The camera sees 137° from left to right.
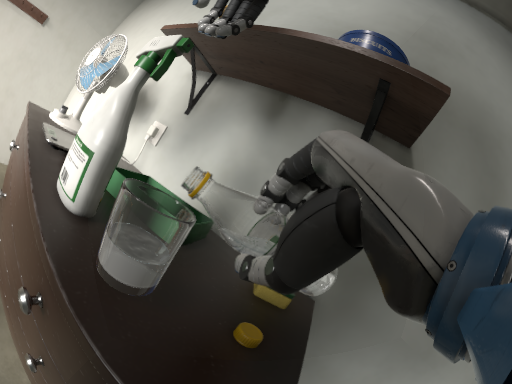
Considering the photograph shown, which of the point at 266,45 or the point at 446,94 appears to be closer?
the point at 446,94

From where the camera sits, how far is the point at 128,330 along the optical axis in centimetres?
12.2

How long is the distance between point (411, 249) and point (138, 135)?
91.7 centimetres

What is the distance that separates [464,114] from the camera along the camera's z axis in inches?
15.81

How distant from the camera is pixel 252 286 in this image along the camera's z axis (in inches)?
14.09

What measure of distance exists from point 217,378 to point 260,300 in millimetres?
199

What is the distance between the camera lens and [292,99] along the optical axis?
58.2cm

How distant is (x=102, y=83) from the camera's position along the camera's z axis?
57.0 centimetres

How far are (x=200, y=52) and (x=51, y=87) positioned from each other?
1834 millimetres

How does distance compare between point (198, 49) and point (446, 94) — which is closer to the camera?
point (446, 94)

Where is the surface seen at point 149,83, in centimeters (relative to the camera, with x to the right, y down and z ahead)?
(-49.8, -50.7, 83.1)

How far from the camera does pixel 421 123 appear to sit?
340 mm

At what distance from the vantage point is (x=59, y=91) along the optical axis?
1.235m

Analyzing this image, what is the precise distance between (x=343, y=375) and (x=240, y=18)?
0.826m

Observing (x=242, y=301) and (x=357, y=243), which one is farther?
(x=242, y=301)

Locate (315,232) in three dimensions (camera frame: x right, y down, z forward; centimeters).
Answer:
(3.0, 2.0, 10.3)

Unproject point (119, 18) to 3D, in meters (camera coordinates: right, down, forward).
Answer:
(-1.335, -1.696, 1.304)

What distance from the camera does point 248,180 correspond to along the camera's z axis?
1.873 ft

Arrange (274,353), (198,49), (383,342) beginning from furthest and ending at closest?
(198,49) > (383,342) > (274,353)

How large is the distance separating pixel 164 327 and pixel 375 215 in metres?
0.185

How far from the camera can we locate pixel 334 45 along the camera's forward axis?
0.310 meters

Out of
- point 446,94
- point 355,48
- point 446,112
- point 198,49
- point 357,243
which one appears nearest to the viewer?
point 357,243

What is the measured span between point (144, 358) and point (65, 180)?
0.237 meters
